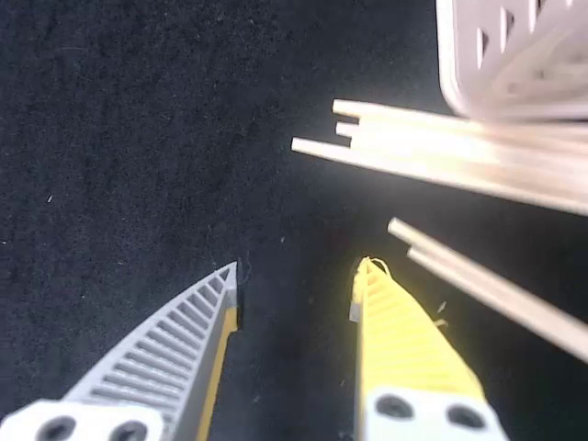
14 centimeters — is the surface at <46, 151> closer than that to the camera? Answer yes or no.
no
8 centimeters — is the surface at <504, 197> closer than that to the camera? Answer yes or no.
no
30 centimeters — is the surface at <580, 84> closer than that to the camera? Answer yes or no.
yes
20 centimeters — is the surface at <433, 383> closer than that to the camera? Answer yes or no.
yes
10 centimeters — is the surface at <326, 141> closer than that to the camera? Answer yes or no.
no
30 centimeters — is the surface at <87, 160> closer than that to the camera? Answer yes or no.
yes
